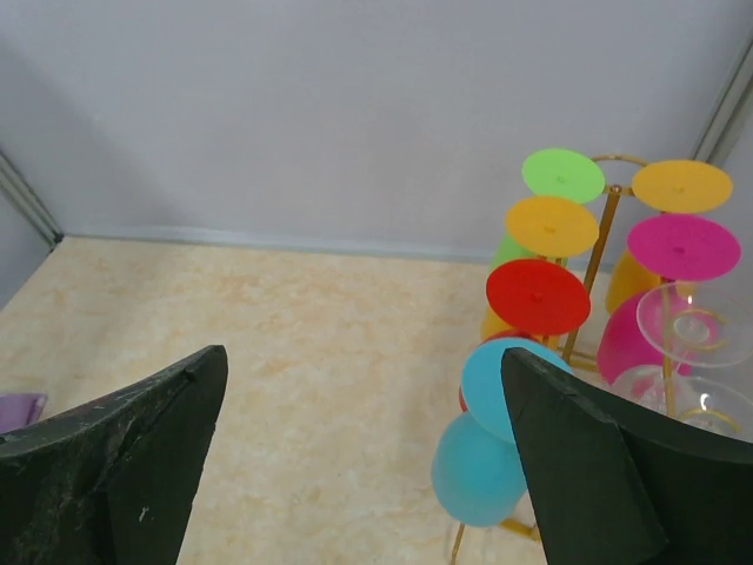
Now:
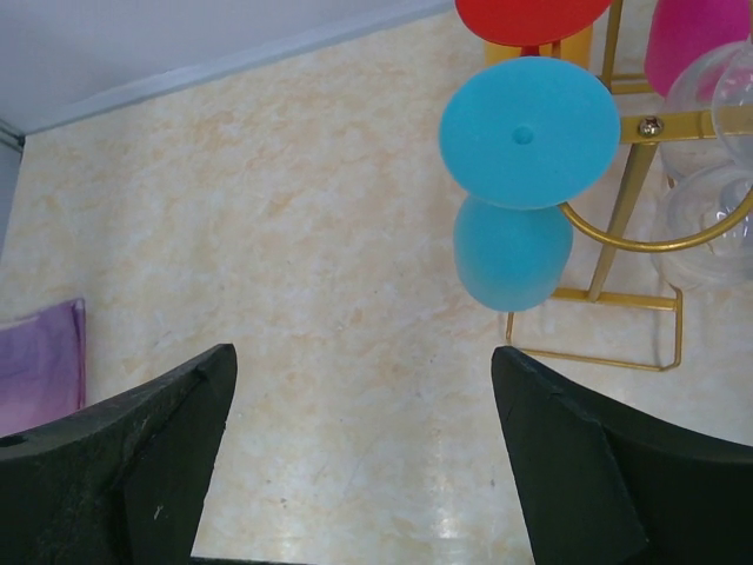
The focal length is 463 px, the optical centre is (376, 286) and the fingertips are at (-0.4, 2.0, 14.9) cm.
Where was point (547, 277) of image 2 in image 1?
[505, 503]
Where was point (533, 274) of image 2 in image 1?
[494, 496]
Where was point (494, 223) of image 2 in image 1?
[479, 444]
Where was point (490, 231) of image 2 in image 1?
[473, 450]
